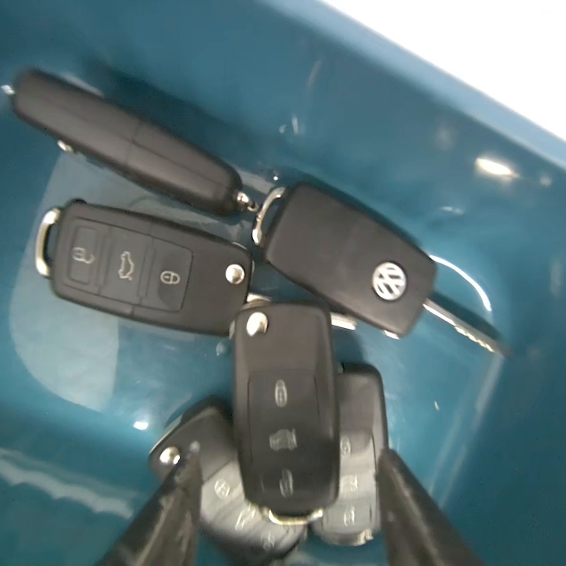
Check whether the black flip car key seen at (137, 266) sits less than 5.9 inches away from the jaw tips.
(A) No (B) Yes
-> B
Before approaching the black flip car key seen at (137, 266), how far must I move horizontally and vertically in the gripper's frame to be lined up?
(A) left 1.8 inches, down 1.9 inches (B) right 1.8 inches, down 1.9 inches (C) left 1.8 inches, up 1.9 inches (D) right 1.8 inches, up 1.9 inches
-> C
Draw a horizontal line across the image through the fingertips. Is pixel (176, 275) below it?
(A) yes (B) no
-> B
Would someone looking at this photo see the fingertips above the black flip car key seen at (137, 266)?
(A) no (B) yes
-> A
